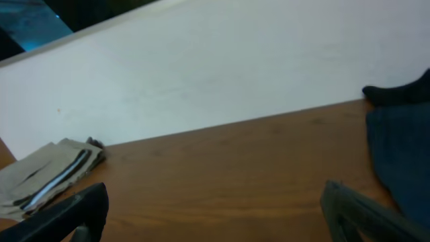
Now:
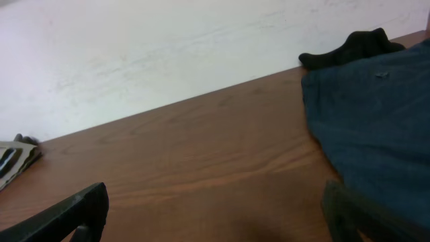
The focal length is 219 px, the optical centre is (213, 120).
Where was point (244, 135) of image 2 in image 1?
[298, 167]
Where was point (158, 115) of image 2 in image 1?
[211, 135]
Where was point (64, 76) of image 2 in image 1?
[133, 91]
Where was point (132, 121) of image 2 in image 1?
[185, 137]
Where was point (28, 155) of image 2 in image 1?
[96, 157]
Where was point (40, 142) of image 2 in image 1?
[104, 146]
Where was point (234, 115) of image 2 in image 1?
[288, 145]
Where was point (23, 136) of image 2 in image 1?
[93, 139]
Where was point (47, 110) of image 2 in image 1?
[114, 119]
